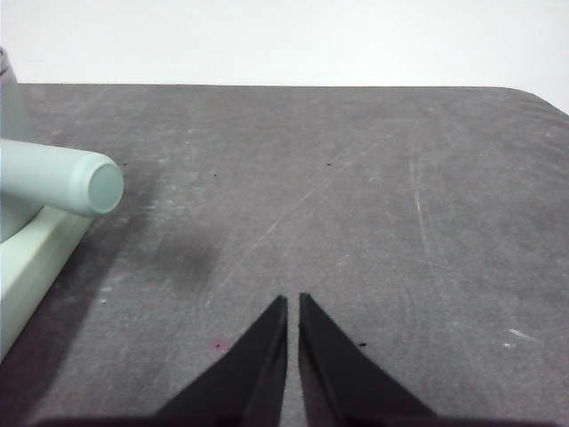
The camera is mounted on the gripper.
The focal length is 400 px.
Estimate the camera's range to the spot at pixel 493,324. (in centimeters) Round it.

27 centimeters

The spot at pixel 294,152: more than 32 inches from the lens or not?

no

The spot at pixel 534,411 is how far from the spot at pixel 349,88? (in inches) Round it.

22 inches

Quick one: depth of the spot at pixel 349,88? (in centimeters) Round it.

69 centimeters

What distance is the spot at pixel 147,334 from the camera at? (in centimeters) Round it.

25 centimeters

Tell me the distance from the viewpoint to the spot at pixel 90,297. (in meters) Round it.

0.28 meters

